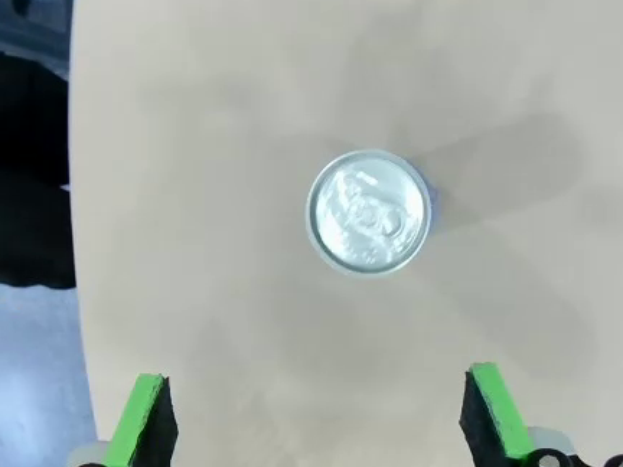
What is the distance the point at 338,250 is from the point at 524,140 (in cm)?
16.9

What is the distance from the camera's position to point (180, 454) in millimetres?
401

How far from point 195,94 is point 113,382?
0.248 metres

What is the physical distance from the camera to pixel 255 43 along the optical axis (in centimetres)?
35.3

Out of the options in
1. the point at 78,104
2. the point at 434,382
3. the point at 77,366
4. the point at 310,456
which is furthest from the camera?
the point at 77,366

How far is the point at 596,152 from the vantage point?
0.985 feet

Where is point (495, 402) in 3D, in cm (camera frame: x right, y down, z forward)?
(4.3, 4.0, 11.3)

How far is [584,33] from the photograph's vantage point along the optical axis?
0.965 feet

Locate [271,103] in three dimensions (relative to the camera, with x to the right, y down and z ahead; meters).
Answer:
(-0.028, -0.090, 0.354)

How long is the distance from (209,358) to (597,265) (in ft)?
0.935

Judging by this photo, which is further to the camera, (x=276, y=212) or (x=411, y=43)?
(x=276, y=212)

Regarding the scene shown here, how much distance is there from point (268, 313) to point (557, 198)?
0.212m

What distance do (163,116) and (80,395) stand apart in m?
1.424

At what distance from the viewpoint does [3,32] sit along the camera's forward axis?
1.056 metres

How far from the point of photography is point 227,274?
374 mm

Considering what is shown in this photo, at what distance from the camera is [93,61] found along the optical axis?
0.391m

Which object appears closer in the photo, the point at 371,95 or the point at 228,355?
the point at 371,95

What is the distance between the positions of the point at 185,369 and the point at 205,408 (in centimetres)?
3.5

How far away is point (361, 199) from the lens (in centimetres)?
21.5

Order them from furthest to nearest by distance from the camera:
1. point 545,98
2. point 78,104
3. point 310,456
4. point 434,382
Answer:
point 78,104 > point 310,456 > point 434,382 > point 545,98

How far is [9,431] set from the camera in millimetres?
1624

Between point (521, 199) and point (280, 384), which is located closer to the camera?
point (521, 199)

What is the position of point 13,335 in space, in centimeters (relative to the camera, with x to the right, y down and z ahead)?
(-101.2, 34.2, 155.8)
